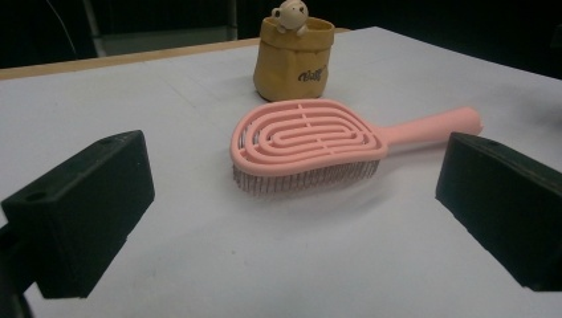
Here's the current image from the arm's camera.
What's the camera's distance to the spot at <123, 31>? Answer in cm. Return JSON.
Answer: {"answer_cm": 148.0}
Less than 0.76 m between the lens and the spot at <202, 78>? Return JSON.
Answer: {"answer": true}
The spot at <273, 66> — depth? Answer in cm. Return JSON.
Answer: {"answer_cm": 29.5}
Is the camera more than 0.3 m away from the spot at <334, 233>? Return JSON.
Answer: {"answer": false}
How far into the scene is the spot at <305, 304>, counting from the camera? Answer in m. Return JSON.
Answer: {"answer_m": 0.144}
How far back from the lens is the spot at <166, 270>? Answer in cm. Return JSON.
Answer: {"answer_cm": 15.2}
